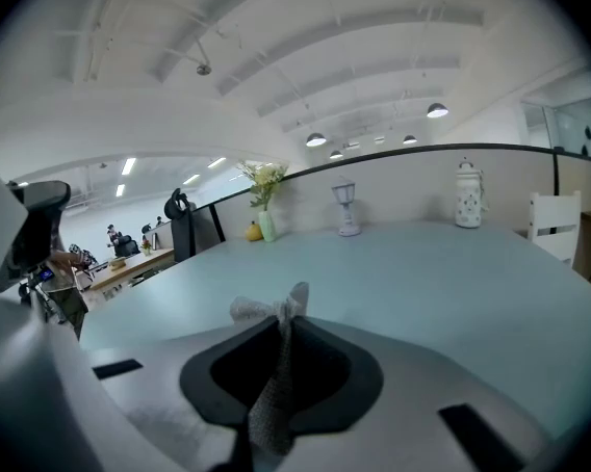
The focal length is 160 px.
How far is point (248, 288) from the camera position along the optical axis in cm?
30.6

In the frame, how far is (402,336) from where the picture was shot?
0.438 ft

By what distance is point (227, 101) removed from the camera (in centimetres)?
270.2

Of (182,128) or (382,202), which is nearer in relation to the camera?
(382,202)

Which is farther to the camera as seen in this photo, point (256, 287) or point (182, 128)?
point (182, 128)

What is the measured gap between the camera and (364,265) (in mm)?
299

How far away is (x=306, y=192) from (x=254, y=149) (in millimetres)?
3750

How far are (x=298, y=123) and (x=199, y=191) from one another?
4397 millimetres

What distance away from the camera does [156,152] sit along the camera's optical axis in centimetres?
163.2

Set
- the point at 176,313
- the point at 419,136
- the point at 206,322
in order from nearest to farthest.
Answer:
the point at 206,322, the point at 176,313, the point at 419,136

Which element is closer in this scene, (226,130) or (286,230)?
(286,230)

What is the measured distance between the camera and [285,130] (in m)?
4.677

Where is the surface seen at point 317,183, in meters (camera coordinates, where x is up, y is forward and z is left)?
(0.207, 0.595, -0.089)

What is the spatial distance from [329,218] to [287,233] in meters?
0.194

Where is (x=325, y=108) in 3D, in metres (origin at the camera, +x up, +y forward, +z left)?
(3.820, 3.894, -0.923)

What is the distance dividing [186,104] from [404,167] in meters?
3.418

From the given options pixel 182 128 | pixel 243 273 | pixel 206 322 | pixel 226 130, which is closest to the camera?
pixel 206 322

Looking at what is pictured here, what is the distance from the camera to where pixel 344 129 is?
4.968 meters

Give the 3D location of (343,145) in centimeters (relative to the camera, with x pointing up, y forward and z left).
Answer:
(349.1, 539.2, -188.0)

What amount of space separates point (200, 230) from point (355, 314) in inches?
43.77

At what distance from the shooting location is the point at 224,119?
2.695 m

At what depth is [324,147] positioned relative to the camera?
5700 millimetres

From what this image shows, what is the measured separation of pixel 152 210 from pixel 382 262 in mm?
6067
